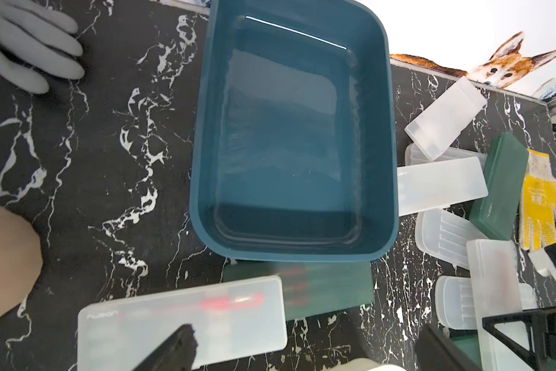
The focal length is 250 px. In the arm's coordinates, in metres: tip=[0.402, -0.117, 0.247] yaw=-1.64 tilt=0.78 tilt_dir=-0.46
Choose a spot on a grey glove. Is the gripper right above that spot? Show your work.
Grey glove: at (19, 38)
Spot straight below the gripper: (248, 290)
Error right in the picture ≈ -0.245 m
Error up in the picture ≈ 0.243 m
Picture right, in the arm's axes = (cos(yaw), sin(yaw)) = (cos(-1.64), sin(-1.64)) = (-0.069, -0.998)
Picture up, in the arm's axes = (-sin(yaw), cos(yaw)) = (0.998, -0.069)
Move = error right × picture right + error up × picture up = -0.245 × (-0.069, -0.998) + 0.243 × (0.998, -0.069) = (0.259, 0.228) m
Goal = tip + move = (0.402, -0.117) + (0.259, 0.228) = (0.661, 0.111) m
Distance to move = √(0.259² + 0.228²) = 0.345 m
Lined up (within 0.02 m)? 0.345 ≥ 0.02, so no
